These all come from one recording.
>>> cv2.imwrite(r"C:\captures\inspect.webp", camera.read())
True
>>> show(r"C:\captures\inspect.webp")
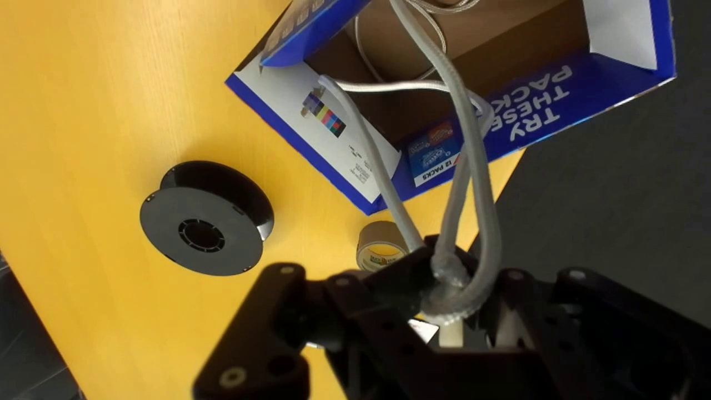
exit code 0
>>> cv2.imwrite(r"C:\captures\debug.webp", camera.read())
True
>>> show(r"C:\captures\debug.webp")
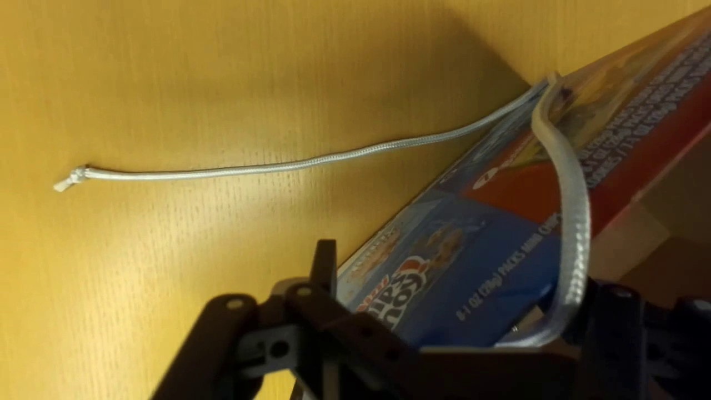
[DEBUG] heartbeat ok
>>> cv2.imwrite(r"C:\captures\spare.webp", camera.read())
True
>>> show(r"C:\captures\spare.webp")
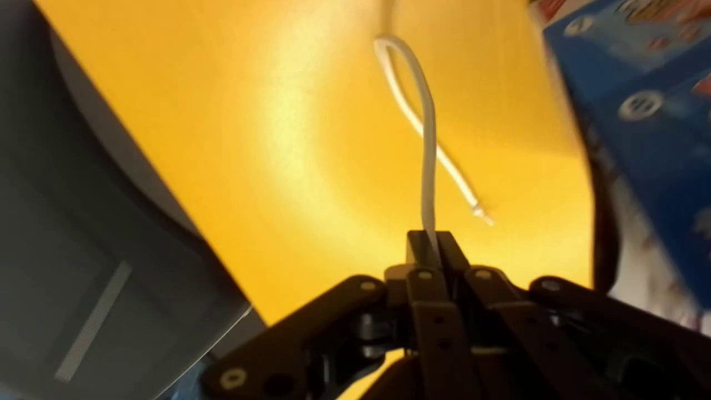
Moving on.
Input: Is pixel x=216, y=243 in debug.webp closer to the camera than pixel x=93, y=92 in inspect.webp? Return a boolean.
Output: True
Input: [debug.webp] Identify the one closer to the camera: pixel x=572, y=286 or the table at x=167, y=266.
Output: Pixel x=572, y=286
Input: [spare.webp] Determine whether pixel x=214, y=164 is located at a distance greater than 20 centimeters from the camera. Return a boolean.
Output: True
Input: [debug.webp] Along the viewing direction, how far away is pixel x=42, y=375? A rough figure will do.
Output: 34 centimeters
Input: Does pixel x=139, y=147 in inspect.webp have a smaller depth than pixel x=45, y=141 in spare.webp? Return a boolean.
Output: False
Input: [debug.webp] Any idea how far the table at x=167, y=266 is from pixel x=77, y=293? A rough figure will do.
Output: 8 centimeters
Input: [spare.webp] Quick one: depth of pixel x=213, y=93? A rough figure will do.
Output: 36 centimeters
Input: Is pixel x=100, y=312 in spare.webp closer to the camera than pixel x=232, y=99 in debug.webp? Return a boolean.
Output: False
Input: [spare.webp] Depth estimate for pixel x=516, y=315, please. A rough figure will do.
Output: 10 centimeters
